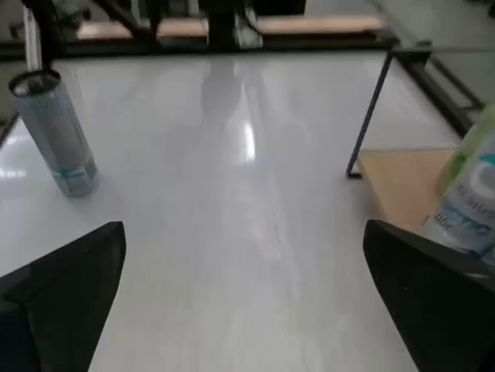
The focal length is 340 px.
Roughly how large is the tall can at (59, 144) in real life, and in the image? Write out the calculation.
Physical size ≈ 16.1 cm
Edge pixels: (30, 71), (80, 195)
Size in pixels = √((80 − 30)² + (195 − 71)²) = 134 px
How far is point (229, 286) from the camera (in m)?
0.365
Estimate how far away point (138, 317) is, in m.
0.342
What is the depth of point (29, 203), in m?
0.450
